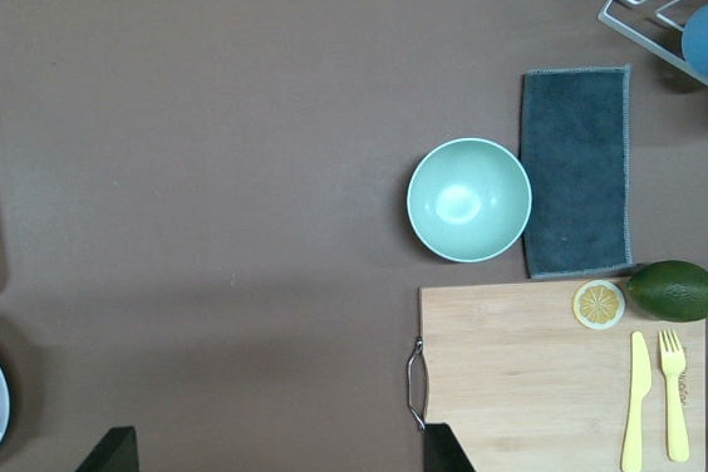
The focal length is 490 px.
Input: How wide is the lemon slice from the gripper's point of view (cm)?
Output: 5.9
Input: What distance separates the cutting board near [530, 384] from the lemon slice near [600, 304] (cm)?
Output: 12.4
